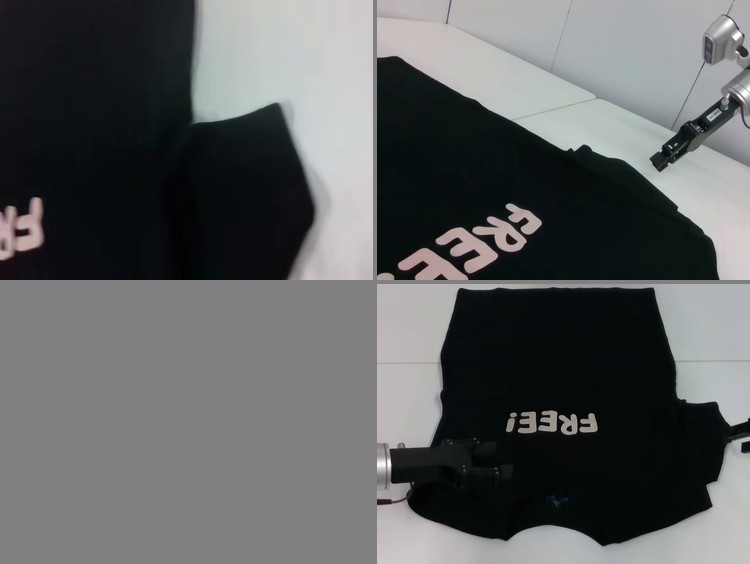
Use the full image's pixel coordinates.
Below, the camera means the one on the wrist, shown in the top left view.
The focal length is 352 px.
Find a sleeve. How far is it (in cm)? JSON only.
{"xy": [245, 187], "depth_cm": 24.1}
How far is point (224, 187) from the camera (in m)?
0.25
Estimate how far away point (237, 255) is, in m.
0.23
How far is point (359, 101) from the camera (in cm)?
22.3
